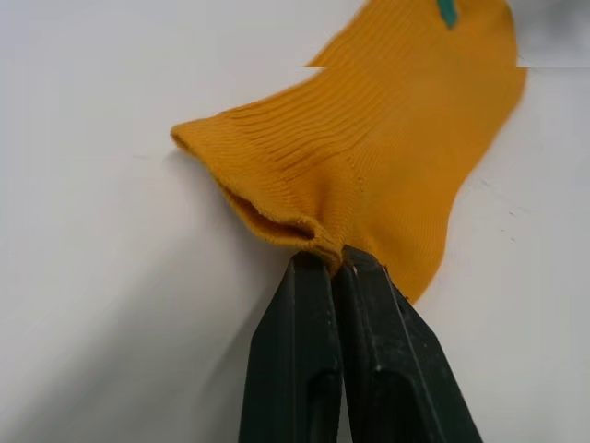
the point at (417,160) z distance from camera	124 mm
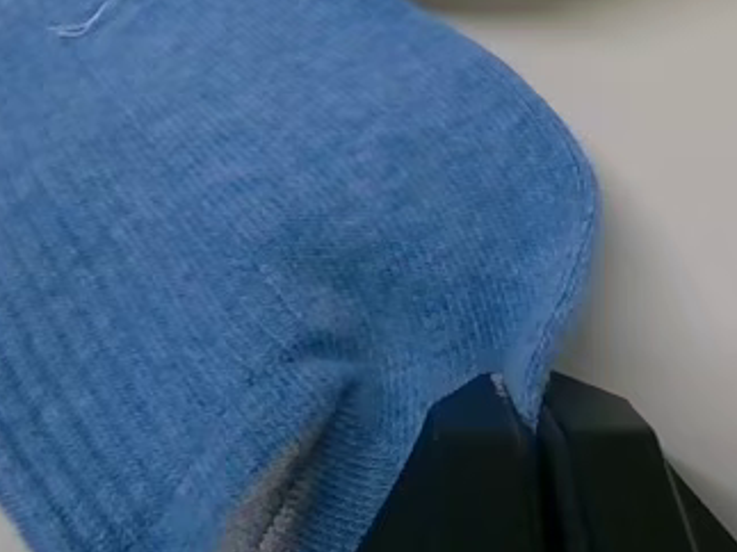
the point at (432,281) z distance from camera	104 mm
